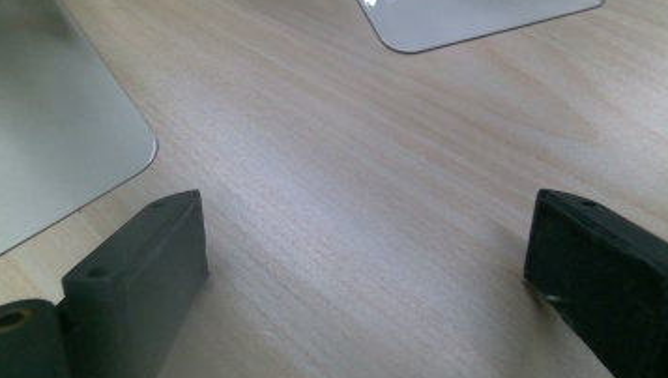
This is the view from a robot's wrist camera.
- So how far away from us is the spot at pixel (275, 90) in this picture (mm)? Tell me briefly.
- The range from the camera to the spot at pixel (275, 90) is 131 millimetres.
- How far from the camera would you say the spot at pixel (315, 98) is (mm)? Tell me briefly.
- The spot at pixel (315, 98) has a depth from the camera of 130 millimetres.
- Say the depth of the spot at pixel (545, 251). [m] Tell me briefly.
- The camera sees the spot at pixel (545, 251) at a depth of 0.082 metres.
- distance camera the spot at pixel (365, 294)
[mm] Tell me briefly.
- Measured from the camera, the spot at pixel (365, 294) is 100 millimetres away.
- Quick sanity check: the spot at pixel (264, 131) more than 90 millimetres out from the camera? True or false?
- True.
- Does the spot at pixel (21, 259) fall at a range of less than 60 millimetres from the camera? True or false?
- False.
